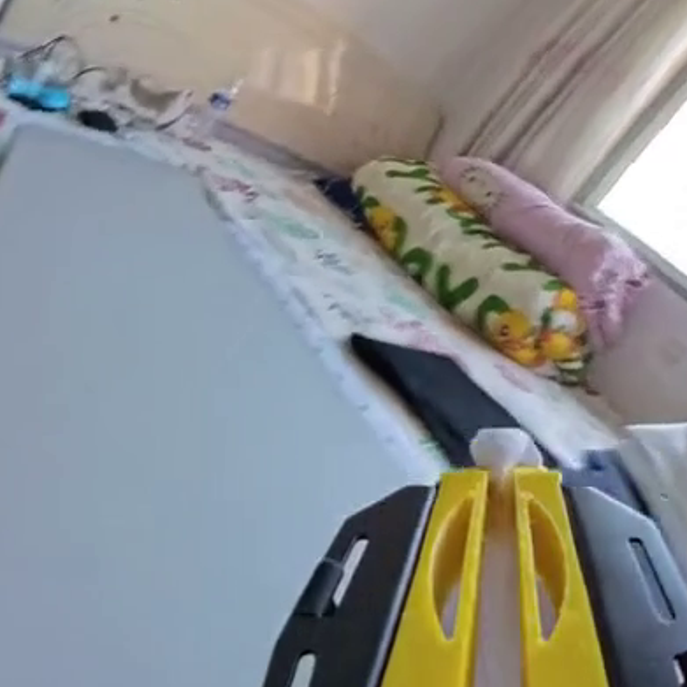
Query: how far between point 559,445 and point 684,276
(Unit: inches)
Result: 51.1 inches
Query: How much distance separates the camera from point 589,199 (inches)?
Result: 88.0 inches
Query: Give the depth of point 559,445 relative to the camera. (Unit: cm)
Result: 105.3 centimetres
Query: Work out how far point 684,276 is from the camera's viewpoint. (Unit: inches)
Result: 69.7 inches
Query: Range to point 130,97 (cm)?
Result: 149.8 centimetres
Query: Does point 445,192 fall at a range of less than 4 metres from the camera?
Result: Yes
